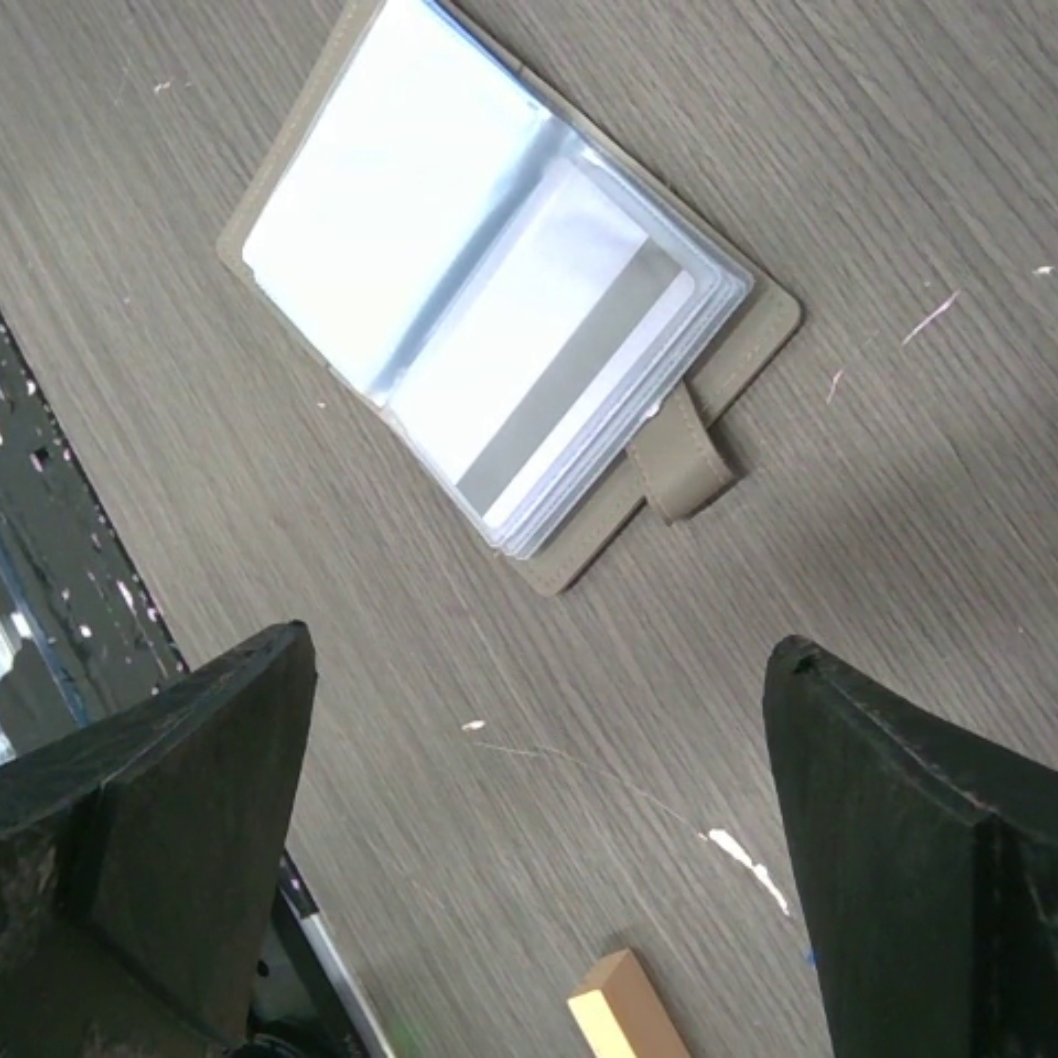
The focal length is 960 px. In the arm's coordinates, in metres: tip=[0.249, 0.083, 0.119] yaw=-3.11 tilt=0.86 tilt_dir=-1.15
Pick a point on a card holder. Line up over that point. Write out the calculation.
Card holder: pixel (671, 472)
Where the gripper would land: (714, 569)
Error right in the image ≈ -0.008 m
Error up in the image ≈ 0.026 m
Image right, in the arm's axes = (cos(yaw), sin(yaw)) = (cos(-3.11), sin(-3.11)) = (-1.000, -0.032)
Image up, in the arm's axes = (-sin(yaw), cos(yaw)) = (0.032, -1.000)
Move = error right × image right + error up × image up = -0.008 × (-1.000, -0.032) + 0.026 × (0.032, -1.000) = (0.009, -0.026) m
Target = tip + move = (0.249, 0.083) + (0.009, -0.026) = (0.258, 0.057) m
Length of the move = √(0.009² + (-0.026)²) = 0.028 m
Already lined up (within 0.02 m)? 0.028 ≥ 0.02, so no
